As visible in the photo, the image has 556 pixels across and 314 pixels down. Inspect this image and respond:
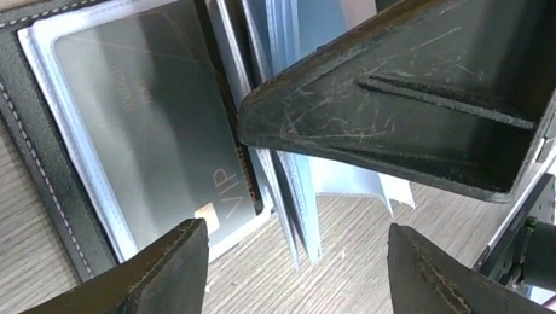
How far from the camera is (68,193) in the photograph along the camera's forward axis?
0.540 feet

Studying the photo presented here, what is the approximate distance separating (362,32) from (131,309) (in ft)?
0.29

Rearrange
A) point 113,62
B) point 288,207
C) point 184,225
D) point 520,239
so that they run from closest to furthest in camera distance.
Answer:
point 184,225 < point 113,62 < point 288,207 < point 520,239

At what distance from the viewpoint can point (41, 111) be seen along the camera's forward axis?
155 millimetres

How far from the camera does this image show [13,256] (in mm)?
155

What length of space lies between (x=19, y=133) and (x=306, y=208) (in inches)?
3.68

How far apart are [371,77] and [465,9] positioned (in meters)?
0.03

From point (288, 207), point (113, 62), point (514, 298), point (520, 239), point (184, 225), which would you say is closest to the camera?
point (514, 298)

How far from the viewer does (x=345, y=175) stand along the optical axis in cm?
18.3

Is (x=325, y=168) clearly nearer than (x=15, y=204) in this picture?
No

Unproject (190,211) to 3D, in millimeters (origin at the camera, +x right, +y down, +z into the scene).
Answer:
(-33, 21, 201)

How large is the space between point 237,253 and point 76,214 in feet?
0.25

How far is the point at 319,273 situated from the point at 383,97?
149 mm

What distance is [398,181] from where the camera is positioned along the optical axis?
17.6 centimetres

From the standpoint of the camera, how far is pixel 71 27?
158 mm

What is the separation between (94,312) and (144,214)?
107 mm

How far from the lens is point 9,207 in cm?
15.2

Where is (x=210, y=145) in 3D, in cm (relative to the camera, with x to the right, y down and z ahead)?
(-2.6, -0.4, 20.4)

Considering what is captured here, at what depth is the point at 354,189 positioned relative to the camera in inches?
7.37

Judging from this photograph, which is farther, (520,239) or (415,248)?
(520,239)

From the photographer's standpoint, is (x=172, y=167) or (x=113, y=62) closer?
(x=113, y=62)

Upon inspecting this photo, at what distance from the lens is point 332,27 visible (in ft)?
0.51

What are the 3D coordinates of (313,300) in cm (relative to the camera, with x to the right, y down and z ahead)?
(1.9, 7.4, 26.9)
